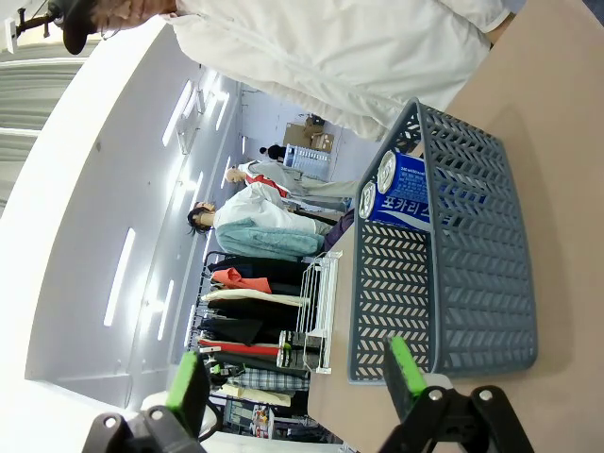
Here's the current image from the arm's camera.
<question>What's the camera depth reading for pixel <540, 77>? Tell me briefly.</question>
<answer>About 325 mm from the camera.</answer>
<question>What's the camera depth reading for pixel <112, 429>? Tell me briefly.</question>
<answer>About 78 mm from the camera.</answer>
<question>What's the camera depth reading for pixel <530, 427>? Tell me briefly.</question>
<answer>About 252 mm from the camera.</answer>
